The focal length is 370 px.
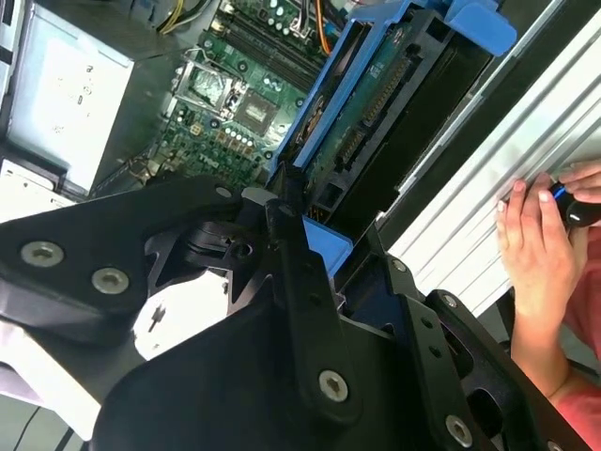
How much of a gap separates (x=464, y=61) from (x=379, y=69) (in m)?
0.026

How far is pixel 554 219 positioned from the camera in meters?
0.439

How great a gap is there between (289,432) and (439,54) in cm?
10.1

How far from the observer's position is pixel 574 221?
44.6 centimetres

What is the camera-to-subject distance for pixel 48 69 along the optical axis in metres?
0.290

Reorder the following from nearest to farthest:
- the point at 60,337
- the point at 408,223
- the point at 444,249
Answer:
1. the point at 60,337
2. the point at 408,223
3. the point at 444,249

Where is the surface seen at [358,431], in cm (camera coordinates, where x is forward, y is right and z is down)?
(6.3, 1.0, 3.6)

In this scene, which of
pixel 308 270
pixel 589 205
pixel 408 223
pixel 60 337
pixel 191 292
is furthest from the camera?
pixel 191 292

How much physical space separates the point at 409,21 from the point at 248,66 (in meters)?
0.332

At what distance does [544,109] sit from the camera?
1.432ft

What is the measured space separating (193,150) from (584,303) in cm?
70.0

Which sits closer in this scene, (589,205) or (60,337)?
(60,337)

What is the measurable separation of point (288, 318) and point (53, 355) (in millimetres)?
40

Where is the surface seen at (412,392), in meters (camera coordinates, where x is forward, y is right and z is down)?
(0.074, 0.023, 0.034)

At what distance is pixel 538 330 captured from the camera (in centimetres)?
54.0

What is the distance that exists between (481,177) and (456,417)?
0.472m

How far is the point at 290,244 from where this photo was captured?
95mm

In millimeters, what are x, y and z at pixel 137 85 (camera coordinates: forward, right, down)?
(315, -137, -118)

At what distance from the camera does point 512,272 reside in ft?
1.707

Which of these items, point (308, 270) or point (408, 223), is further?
point (408, 223)

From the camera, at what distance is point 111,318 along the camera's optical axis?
0.062m

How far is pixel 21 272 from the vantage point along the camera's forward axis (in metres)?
0.060

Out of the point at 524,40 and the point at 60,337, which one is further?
the point at 524,40
